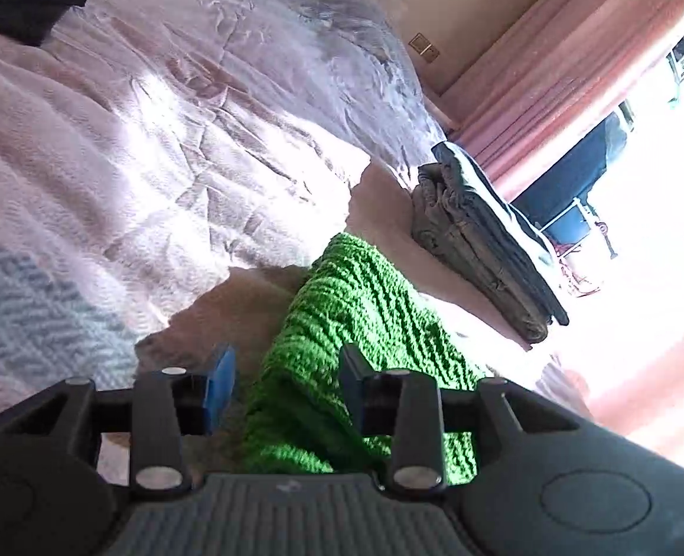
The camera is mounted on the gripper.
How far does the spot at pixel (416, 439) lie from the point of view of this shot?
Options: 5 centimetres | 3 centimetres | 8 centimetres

8 centimetres

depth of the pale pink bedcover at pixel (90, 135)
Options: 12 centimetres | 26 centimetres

26 centimetres

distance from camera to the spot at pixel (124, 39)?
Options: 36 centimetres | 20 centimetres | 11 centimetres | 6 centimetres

36 centimetres

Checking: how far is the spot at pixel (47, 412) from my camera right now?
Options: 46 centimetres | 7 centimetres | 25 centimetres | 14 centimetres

7 centimetres

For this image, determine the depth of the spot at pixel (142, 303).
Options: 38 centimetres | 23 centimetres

23 centimetres

